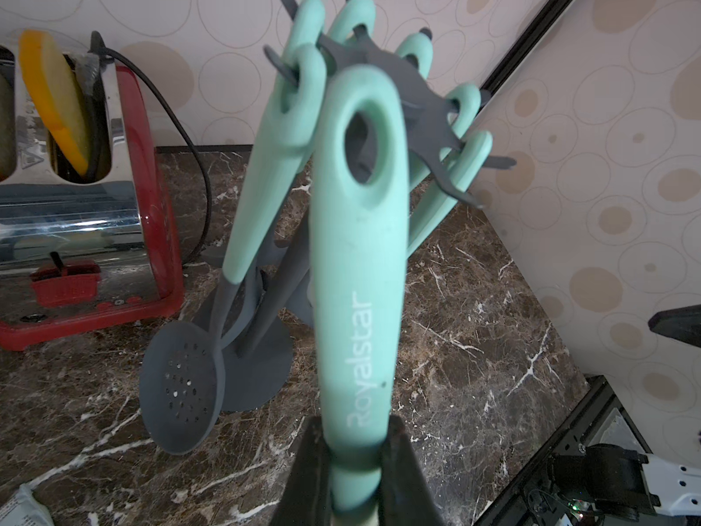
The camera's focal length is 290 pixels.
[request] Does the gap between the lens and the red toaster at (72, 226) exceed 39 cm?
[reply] No
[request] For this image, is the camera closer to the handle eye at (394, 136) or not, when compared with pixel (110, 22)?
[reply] Yes
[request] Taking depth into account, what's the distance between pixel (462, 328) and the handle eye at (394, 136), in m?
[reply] 0.62 m
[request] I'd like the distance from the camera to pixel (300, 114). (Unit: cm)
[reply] 9 cm
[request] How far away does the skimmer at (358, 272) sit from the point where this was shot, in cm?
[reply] 6 cm
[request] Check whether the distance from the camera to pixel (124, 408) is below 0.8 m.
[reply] Yes
